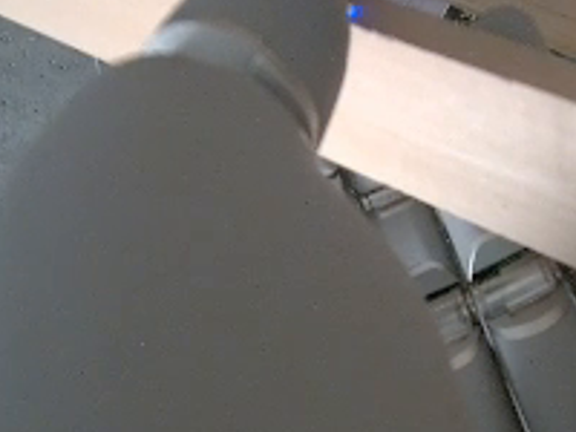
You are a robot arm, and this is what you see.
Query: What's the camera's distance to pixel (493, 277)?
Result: approximately 12.2 cm
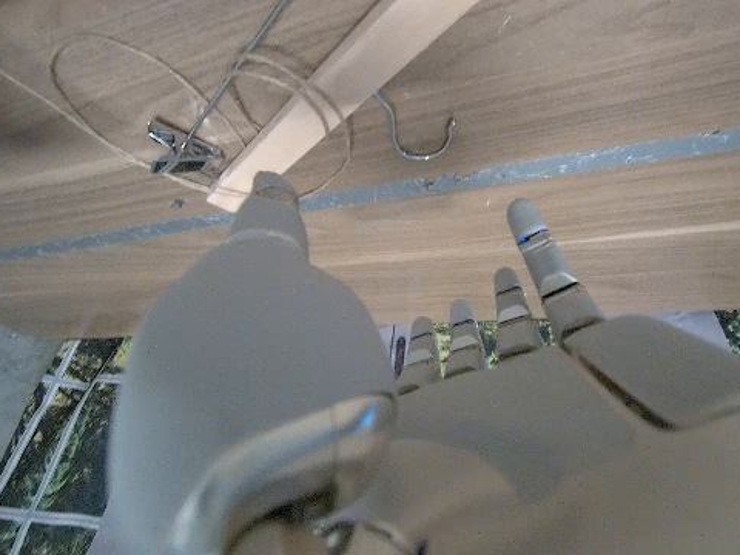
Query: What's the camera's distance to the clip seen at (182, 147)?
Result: approximately 28.8 cm
